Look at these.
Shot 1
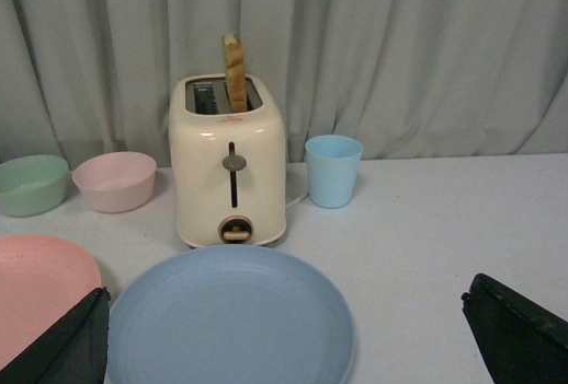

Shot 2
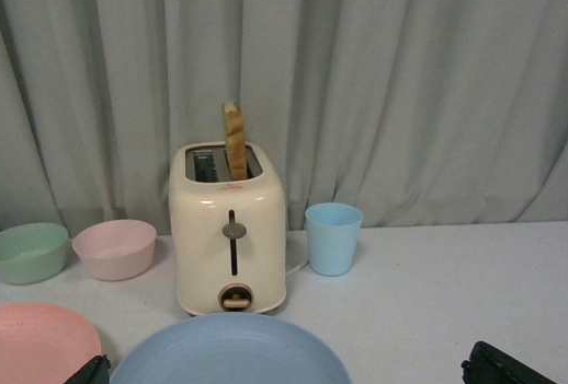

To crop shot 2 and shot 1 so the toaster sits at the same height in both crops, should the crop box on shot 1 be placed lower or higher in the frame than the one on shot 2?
Higher
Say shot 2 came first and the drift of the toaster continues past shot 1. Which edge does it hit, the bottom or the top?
The top
